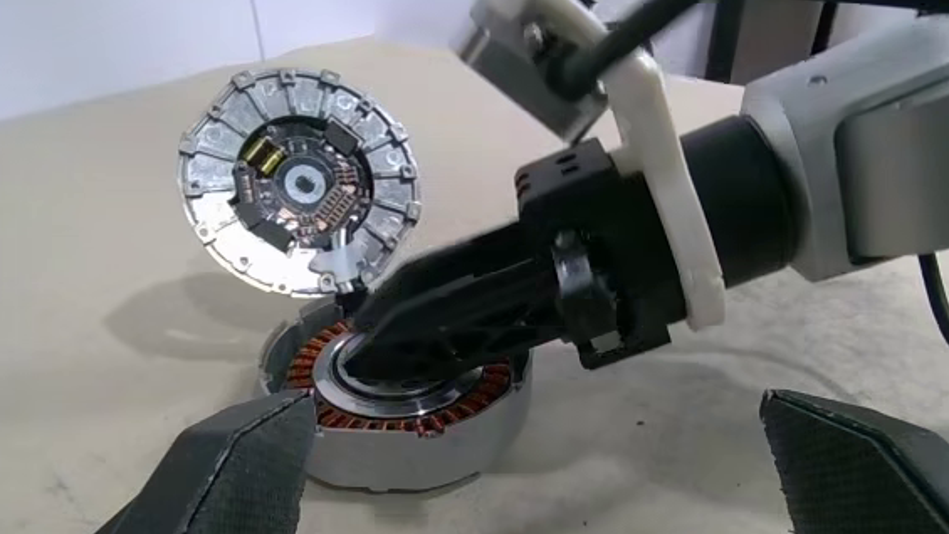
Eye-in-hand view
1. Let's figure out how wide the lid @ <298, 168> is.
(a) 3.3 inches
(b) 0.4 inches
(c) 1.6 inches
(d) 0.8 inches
(a) 3.3 inches
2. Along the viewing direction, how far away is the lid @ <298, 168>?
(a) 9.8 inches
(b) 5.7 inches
(a) 9.8 inches
